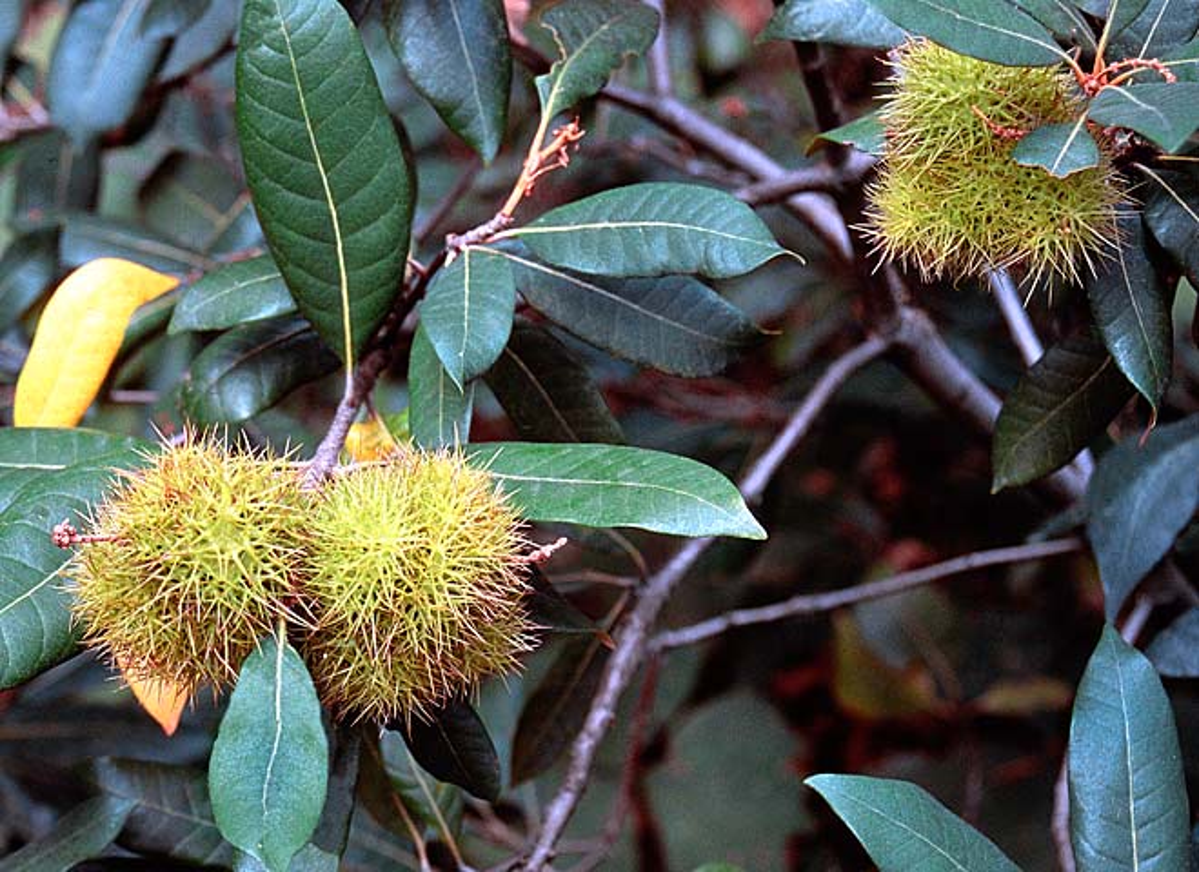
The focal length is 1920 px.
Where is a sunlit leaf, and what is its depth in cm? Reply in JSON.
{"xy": [80, 340], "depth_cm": 37.2}
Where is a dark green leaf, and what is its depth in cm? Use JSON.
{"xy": [616, 489], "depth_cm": 30.6}
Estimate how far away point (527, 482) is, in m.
0.317
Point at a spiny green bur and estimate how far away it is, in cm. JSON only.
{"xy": [413, 587], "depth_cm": 29.4}
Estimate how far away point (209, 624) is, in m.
0.295
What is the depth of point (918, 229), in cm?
32.0
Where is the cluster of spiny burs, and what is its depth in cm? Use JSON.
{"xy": [313, 571], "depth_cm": 29.9}
